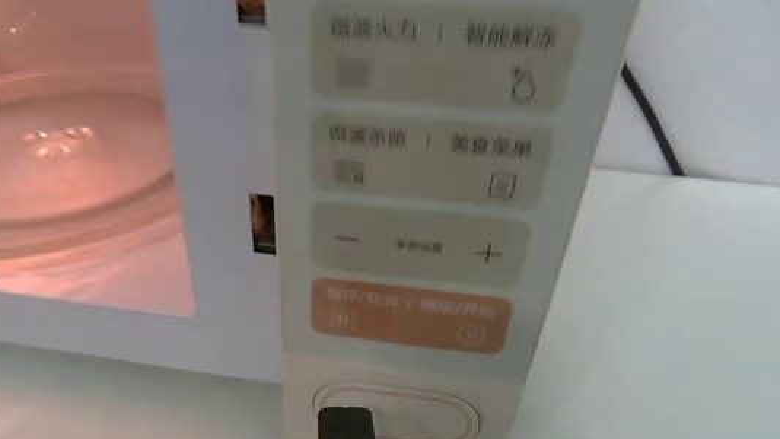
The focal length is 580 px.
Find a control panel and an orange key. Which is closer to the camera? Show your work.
Control panel: pixel (426, 164), depth ≈ 14.2 cm
Orange key: pixel (411, 317), depth ≈ 17.0 cm
Compare the depths: 14.2 < 17.0
Closer to the camera: control panel
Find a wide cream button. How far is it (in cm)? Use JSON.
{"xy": [426, 419], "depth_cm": 19.4}
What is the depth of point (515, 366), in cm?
17.4
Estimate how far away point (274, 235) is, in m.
0.174
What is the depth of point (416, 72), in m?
0.130
